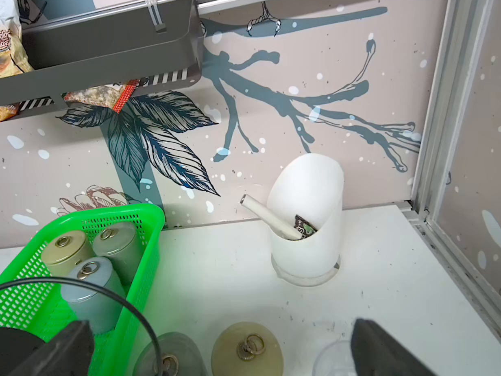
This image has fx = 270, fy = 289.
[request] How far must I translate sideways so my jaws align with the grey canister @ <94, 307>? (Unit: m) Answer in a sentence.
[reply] The off-center distance of the grey canister @ <94, 307> from the gripper centerline is 0.195 m left.
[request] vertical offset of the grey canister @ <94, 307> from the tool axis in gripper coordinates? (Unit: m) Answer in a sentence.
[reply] For the arm to point straight at the grey canister @ <94, 307>, its up/down shift in the gripper's frame is 0.267 m down.
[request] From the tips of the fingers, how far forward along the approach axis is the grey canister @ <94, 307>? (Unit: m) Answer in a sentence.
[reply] Counting only the direction the gripper points, the grey canister @ <94, 307> is ahead of the jaw tips by 0.229 m.
